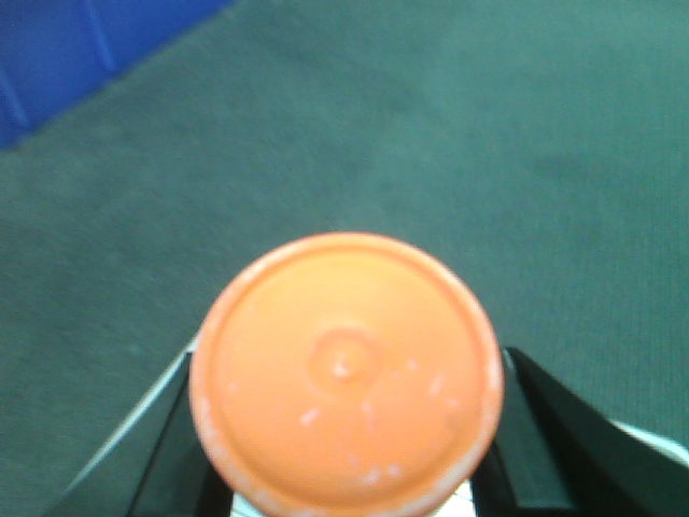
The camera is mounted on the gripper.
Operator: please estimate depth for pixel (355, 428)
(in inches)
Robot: Around 3.0 inches.
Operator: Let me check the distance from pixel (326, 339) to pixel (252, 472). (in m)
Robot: Around 0.022 metres.
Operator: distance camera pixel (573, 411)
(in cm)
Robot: Close to 8.3 centimetres.
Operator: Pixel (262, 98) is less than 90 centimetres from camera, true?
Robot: Yes
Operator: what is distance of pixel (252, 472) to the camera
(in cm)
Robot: 7.2 centimetres.
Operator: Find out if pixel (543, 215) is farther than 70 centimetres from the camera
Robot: No
